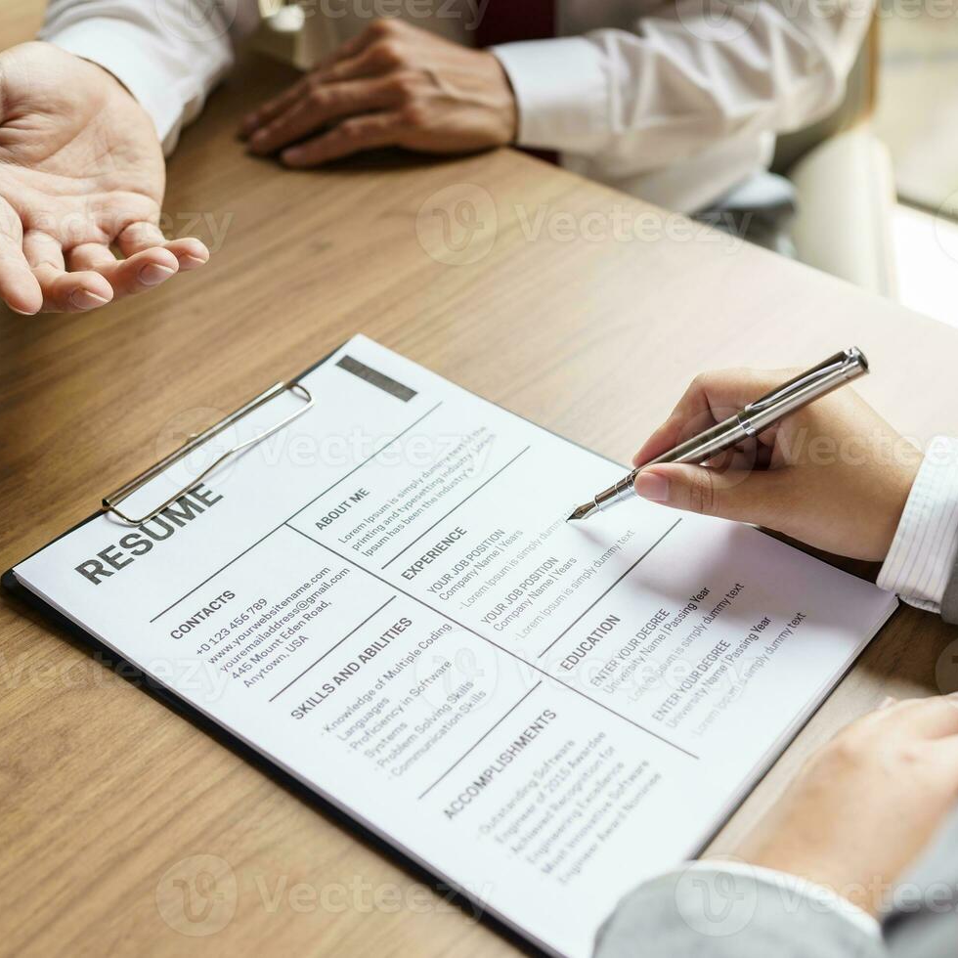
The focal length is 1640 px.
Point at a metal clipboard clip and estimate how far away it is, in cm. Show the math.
Location: (198, 443)
Edge pixels: (110, 513), (307, 389)
Apparent size = √((307 - 110)² + (513 - 389)²) = 233 px
True size ≈ 8.9 cm
Depth = focal length · true size / apparent size = 1640 · 8.9 / 233 = 62.6 cm
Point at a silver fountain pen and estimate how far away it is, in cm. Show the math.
Location: (744, 424)
Edge pixels: (569, 519), (865, 358)
Apparent size = √((865 - 569)² + (519 - 358)²) = 337 px
True size ≈ 12.0 cm
Depth = focal length · true size / apparent size = 1640 · 12.0 / 337 = 58.4 cm
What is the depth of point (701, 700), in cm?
54.3
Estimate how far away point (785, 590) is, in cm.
57.9
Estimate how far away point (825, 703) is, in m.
0.55
